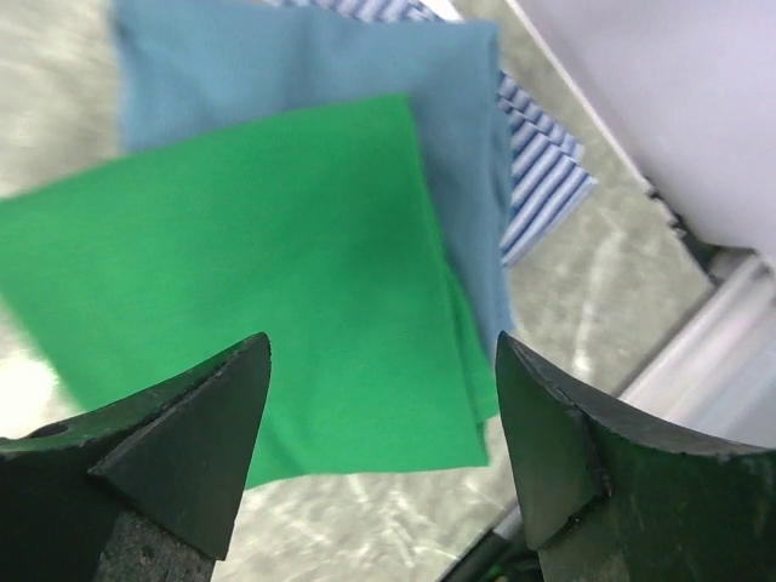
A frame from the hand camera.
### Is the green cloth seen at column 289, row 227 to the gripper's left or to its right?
left

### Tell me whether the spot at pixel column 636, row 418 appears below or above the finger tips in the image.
below

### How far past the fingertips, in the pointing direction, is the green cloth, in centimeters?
6.1 centimeters

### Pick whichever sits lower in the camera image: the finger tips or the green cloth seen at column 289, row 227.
the finger tips

